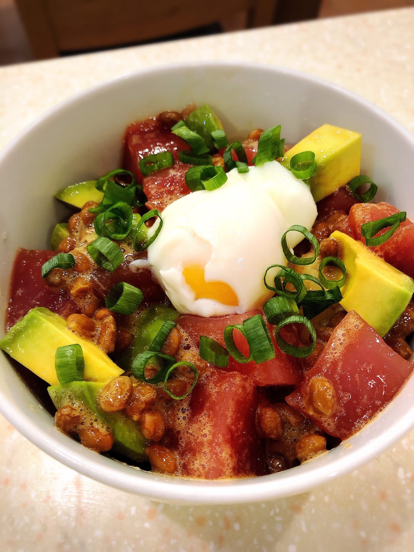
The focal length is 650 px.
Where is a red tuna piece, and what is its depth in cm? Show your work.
Location: (251, 369)
Opposite edges: (184, 314), (299, 382)
Size in the image = sqrt((299 - 184)^2 + (382 - 314)^2) = 134 px
Actual size: about 4.1 cm
Depth = focal length * actual size / size in the image = 650 * 4.1 / 134 = 19.9 cm
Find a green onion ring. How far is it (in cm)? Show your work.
Location: (258, 339)
Opposite edges: (251, 316), (265, 361)
Size in the image = sqrt((265 - 251)^2 + (361 - 316)^2) = 47 px
Actual size: about 1.4 cm
Depth = focal length * actual size / size in the image = 650 * 1.4 / 47 = 19.4 cm
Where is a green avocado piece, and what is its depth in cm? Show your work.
Location: (113, 420)
Opposite edges: (52, 385), (145, 456)
Size in the image = sqrt((145 - 52)^2 + (456 - 385)^2) = 117 px
Actual size: about 3.4 cm
Depth = focal length * actual size / size in the image = 650 * 3.4 / 117 = 18.9 cm
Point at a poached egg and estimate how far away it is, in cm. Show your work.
Location: (229, 240)
Opposite edges: (167, 294), (297, 178)
Size in the image = sqrt((297 - 167)^2 + (294 - 178)^2) = 174 px
Actual size: about 5.8 cm
Depth = focal length * actual size / size in the image = 650 * 5.8 / 174 = 21.7 cm
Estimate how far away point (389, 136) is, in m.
0.225
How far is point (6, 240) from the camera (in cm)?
21.4
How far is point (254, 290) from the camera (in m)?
0.216
